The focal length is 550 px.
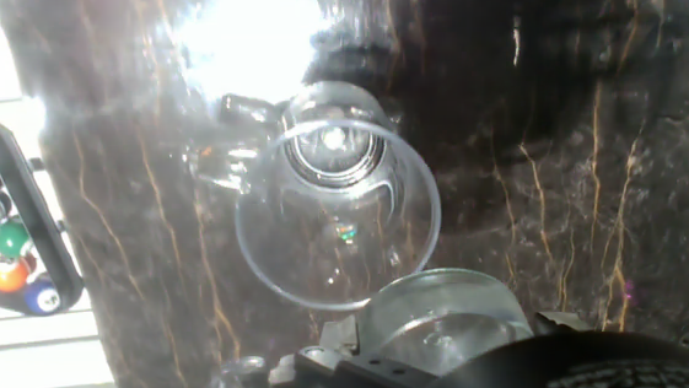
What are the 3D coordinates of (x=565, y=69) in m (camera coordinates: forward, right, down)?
(0.352, 0.139, -0.078)

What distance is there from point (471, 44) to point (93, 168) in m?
0.254

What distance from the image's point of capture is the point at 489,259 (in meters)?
0.401

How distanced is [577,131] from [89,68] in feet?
1.025

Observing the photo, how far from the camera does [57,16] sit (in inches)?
13.03

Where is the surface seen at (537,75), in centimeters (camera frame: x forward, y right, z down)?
(35.3, 12.2, -7.5)

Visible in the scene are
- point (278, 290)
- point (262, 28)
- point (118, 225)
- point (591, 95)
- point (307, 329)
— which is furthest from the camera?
point (307, 329)

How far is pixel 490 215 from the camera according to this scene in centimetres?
38.8

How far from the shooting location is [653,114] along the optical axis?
0.365m

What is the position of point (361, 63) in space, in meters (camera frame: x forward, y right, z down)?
(0.346, 0.011, -0.081)

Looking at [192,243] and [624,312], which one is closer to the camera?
[192,243]

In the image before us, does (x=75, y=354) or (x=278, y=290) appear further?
(x=75, y=354)

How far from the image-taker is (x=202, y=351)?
0.422 metres

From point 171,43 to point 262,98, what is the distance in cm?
6.2

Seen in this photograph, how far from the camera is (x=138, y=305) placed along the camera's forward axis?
405mm

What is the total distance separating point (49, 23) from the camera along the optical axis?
1.090 feet

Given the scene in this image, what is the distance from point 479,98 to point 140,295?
273mm

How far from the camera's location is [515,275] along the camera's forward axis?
0.407 metres

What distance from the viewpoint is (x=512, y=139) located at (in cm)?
36.8

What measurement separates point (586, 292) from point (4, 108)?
41.7 cm

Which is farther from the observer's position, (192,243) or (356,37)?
(192,243)

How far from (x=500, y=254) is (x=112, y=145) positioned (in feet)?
0.903

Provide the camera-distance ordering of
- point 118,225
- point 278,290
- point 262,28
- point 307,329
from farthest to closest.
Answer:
point 307,329 → point 118,225 → point 262,28 → point 278,290
